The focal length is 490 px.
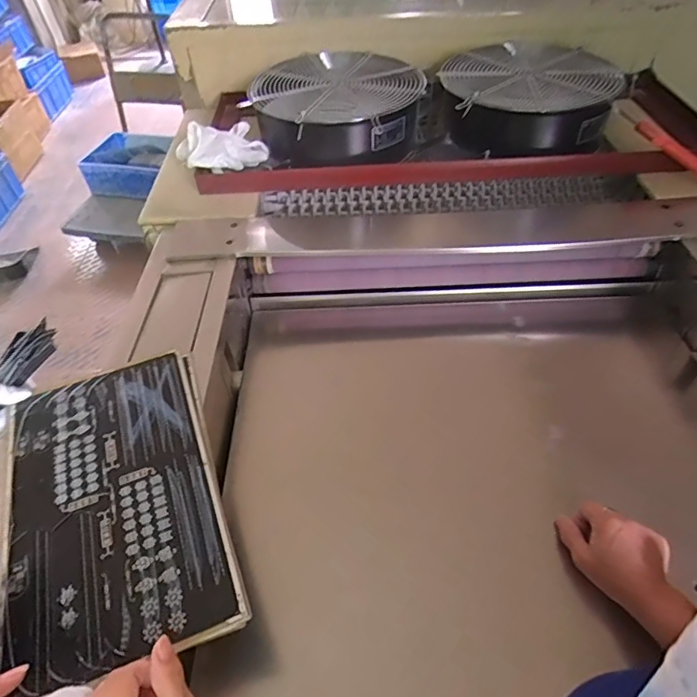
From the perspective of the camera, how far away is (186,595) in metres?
0.426

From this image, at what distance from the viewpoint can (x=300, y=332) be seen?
94.6 centimetres

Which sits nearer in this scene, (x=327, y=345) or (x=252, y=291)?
(x=252, y=291)

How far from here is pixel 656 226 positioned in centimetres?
84.5

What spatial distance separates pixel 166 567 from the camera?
1.456ft

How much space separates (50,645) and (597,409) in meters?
0.763

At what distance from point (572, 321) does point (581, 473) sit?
0.287 metres

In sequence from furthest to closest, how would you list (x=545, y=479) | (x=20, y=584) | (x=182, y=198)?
(x=182, y=198) > (x=545, y=479) > (x=20, y=584)

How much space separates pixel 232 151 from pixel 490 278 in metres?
0.527

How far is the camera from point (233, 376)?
729mm

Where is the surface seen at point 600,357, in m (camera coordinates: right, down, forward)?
(0.437, 0.015, 0.850)

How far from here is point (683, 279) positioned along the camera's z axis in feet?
2.682

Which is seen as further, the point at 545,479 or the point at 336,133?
the point at 336,133

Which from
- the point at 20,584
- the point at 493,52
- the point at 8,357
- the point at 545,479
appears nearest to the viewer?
the point at 20,584

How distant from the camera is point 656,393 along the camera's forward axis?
2.547 ft

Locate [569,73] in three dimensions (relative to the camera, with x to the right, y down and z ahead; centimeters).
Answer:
(42.9, -53.2, 95.0)

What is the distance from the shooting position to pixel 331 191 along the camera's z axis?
1027 millimetres

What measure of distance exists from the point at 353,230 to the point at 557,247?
0.404 metres

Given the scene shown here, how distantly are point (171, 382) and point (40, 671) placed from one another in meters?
0.294

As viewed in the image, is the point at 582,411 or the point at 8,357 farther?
the point at 582,411

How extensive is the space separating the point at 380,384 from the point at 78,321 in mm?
1913

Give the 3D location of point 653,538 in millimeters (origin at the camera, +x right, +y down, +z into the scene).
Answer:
(316, 197, 509)

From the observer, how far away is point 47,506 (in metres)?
0.489
